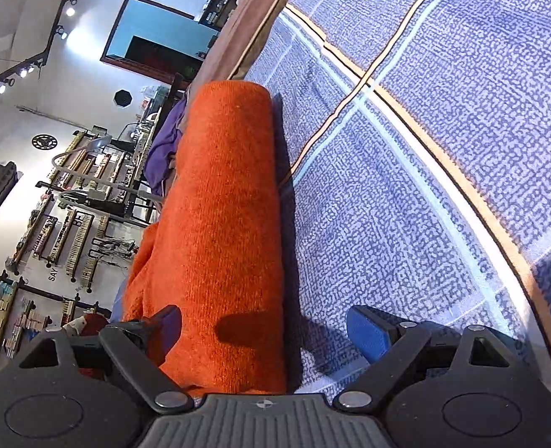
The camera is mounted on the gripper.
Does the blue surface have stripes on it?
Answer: Yes, the blue surface has light stripes running across it.
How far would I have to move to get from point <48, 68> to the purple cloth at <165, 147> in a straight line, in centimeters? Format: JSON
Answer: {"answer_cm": 477}
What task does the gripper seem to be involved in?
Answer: Handling or folding a cloth
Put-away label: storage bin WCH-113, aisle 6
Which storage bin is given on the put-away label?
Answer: WCH-113
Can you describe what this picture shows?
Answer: Two dark gripper fingers are near a bright orange cloth lying on a blue striped surface, with a cluttered workshop-like room behind.
